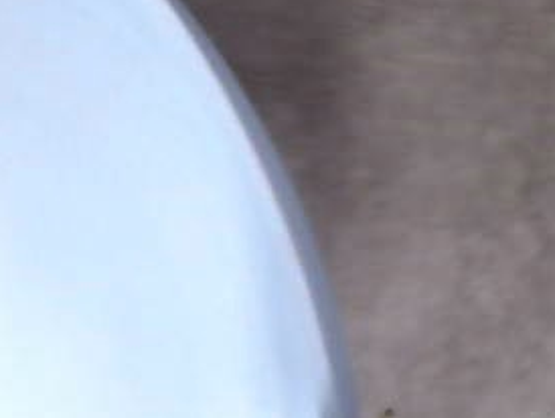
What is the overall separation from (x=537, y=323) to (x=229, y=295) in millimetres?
89

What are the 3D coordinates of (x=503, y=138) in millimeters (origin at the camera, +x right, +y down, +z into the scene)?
(52, -16, 210)

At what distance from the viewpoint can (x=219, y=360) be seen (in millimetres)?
157

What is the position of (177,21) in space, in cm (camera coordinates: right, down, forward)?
(-1.4, -2.6, 13.0)

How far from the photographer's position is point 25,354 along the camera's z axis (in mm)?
185

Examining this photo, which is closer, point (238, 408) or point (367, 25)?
point (238, 408)

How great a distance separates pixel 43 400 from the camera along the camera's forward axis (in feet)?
0.604

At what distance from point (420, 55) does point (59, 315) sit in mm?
102

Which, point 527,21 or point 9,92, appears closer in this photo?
point 9,92

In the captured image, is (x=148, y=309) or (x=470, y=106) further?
(x=470, y=106)

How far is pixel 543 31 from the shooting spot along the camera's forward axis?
0.675ft

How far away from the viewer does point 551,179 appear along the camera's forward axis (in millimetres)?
206

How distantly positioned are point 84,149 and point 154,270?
0.082ft

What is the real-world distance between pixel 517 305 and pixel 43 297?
0.106 metres

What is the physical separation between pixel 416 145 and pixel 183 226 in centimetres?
8.1

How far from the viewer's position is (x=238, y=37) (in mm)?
236

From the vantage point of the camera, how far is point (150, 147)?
156 millimetres

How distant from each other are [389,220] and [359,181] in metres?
0.012

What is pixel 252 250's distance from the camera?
0.483 feet

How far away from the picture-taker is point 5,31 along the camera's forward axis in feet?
0.554

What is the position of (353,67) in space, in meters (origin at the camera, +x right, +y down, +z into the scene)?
(0.019, -0.034, 0.224)
